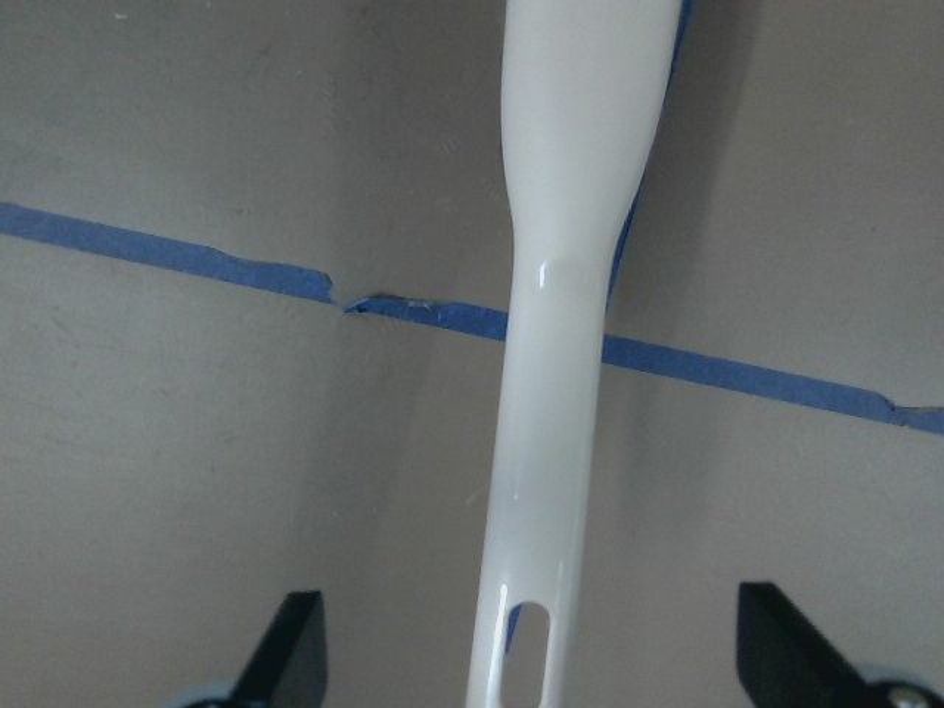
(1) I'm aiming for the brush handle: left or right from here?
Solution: My answer: right.
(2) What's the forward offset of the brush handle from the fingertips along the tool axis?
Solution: 0.6 cm or so.
